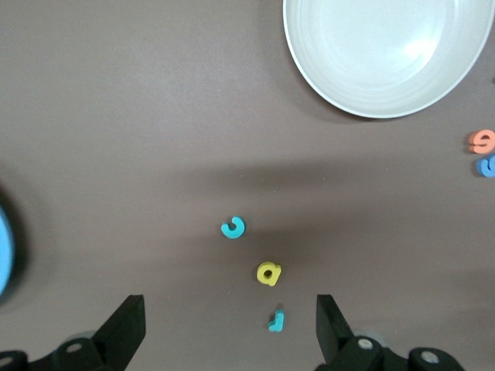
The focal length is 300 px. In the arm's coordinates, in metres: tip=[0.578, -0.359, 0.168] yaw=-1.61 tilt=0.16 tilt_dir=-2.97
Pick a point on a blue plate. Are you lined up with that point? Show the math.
Blue plate: pixel (5, 233)
Spot straight below the gripper: (235, 207)
Offset right in the image ≈ -0.234 m
Offset up in the image ≈ -0.013 m
Image right, in the arm's axes = (cos(yaw), sin(yaw)) = (cos(-1.61), sin(-1.61)) = (-0.039, -0.999)
Image up, in the arm's axes = (-sin(yaw), cos(yaw)) = (0.999, -0.039)
Move = offset right * image right + offset up * image up = -0.234 * (-0.039, -0.999) + (-0.013) * (0.999, -0.039) = (-0.004, 0.234) m
Target = tip + move = (0.578, -0.359) + (-0.004, 0.234) = (0.574, -0.125) m
Distance to move = sqrt((-0.004)^2 + 0.234^2) = 0.234 m
Lined up (within 0.02 m)? 0.234 >= 0.02, so no
